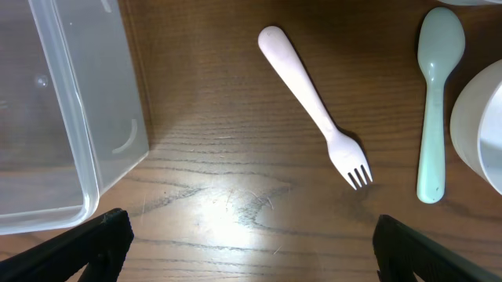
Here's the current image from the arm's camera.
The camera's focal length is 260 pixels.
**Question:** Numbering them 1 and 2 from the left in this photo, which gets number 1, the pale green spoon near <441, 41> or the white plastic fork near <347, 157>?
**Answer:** The white plastic fork

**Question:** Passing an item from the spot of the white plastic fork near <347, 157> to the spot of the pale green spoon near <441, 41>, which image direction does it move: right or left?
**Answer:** Right

